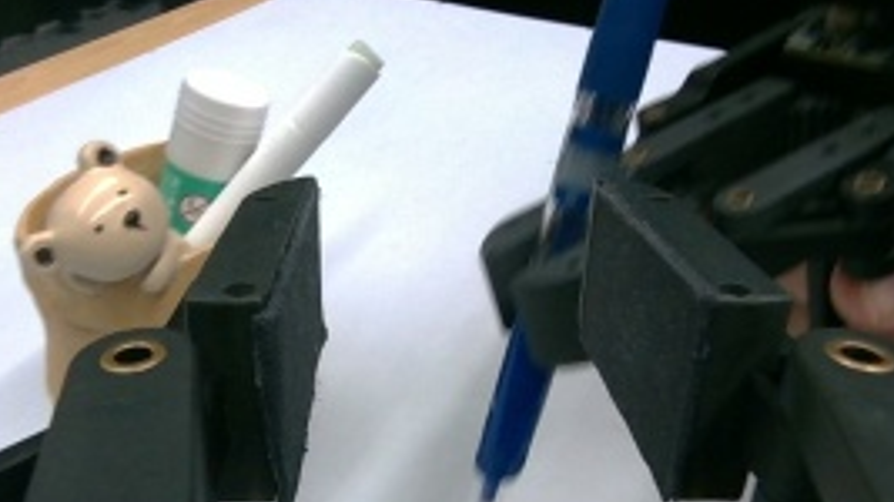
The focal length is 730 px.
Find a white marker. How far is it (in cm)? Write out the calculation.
Location: (299, 132)
Edge pixels: (196, 248), (371, 49)
Apparent size = √((371 − 196)² + (248 − 49)²) = 265 px
Actual size ≈ 7.1 cm
Depth = focal length × actual size / apparent size = 730 × 7.1 / 265 = 19.6 cm
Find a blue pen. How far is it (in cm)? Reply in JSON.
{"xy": [527, 383], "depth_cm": 15.3}
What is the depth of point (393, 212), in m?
0.349
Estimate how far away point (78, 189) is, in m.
0.170
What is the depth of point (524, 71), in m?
0.480
